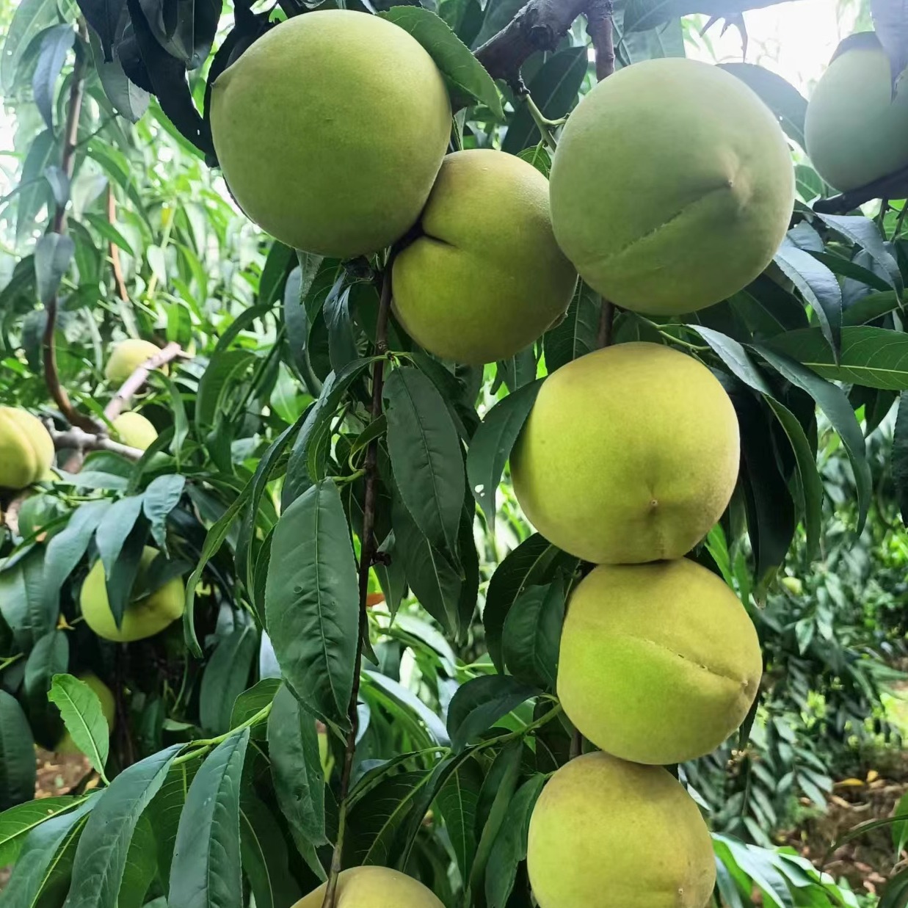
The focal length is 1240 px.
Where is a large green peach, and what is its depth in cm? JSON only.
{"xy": [671, 187], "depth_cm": 41.7}
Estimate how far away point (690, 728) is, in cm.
42.8
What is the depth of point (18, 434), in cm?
89.0
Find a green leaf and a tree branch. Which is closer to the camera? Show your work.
Green leaf: at (314, 601), depth: about 44.9 cm
Tree branch: at (59, 229), depth: about 90.8 cm
Comparison: 44.9 < 90.8
Answer: green leaf
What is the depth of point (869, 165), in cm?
55.3
